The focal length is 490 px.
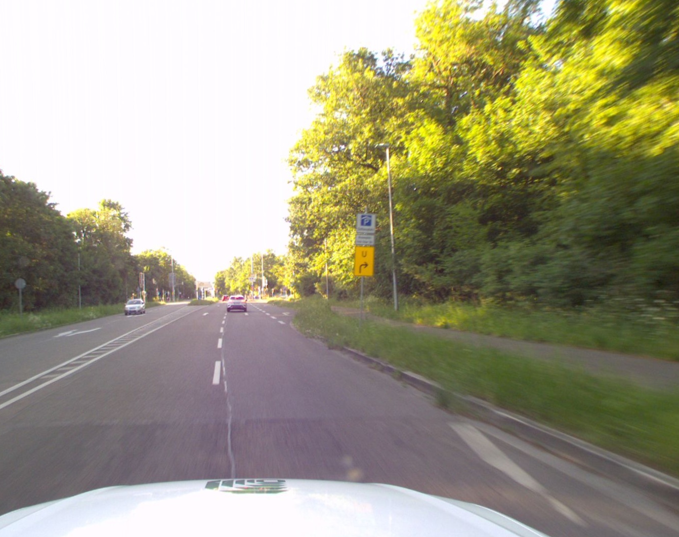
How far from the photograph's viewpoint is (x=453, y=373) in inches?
281

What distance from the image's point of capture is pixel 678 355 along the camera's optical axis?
9.75 metres

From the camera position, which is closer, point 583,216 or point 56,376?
point 56,376

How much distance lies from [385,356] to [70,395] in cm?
636

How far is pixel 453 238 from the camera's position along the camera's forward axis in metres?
22.9

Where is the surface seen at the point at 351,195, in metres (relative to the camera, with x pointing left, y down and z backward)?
(-0.44, -4.70, -33.36)

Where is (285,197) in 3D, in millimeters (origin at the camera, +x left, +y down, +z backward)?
(4413, -5334, -37565)

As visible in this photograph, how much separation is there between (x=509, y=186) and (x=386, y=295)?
11.9 metres

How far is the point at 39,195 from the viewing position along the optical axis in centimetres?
4365

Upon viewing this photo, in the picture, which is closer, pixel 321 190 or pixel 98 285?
pixel 321 190

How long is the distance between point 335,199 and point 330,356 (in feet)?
72.5

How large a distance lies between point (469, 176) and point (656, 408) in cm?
2100

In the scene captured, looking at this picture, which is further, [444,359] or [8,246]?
[8,246]

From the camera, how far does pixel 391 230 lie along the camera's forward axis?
25.6m

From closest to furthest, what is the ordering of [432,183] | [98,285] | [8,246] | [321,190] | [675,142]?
[675,142]
[432,183]
[321,190]
[8,246]
[98,285]

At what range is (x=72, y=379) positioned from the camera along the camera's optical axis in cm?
796

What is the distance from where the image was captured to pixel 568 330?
12748 mm

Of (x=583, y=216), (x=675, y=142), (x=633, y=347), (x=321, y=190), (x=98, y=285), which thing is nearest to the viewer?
(x=633, y=347)

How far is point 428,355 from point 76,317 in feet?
109

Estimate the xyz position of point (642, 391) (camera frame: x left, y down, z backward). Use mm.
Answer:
(-2819, 1188, -5383)

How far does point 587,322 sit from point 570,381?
6.05 meters

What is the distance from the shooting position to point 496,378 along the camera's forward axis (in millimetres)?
6748

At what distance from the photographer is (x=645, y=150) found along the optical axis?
14409 millimetres
